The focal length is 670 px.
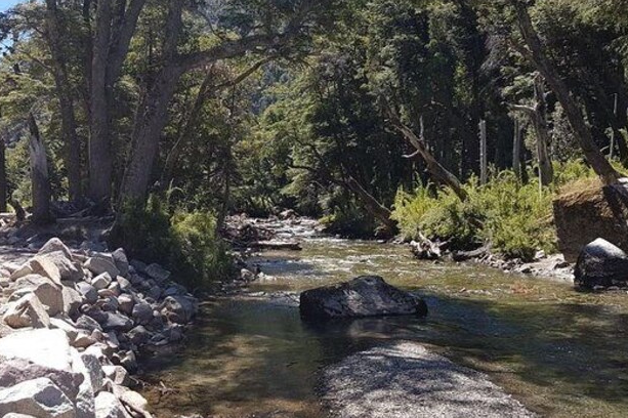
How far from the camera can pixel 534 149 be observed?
3643cm

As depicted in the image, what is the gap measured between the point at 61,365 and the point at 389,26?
38445 mm

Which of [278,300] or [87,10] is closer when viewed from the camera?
[278,300]

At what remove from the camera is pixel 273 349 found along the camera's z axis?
9.45 meters

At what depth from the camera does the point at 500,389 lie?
7192 millimetres

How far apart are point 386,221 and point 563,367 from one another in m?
23.6

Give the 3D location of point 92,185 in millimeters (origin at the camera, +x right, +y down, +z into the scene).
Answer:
(-5960, -618, 17726)

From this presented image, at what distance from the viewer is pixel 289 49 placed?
16.2 m

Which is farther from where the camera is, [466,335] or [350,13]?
[350,13]

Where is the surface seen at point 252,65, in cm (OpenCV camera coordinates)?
(-203, -476, 2196)

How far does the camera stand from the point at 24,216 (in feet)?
56.8

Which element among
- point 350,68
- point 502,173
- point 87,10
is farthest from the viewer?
point 350,68

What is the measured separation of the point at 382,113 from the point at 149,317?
32176mm

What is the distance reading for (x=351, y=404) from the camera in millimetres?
6860

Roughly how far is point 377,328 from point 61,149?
20.7 meters

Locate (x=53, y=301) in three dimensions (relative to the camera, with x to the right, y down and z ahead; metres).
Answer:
(-3.24, 1.16, 8.20)

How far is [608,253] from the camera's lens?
582 inches

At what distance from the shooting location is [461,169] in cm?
4055

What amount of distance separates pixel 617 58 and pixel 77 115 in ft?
76.3

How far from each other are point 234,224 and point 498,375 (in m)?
28.8

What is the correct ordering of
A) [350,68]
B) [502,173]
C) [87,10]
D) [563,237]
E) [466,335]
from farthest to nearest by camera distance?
[350,68], [502,173], [87,10], [563,237], [466,335]

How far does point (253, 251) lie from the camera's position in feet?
85.0

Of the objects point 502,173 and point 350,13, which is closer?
point 350,13
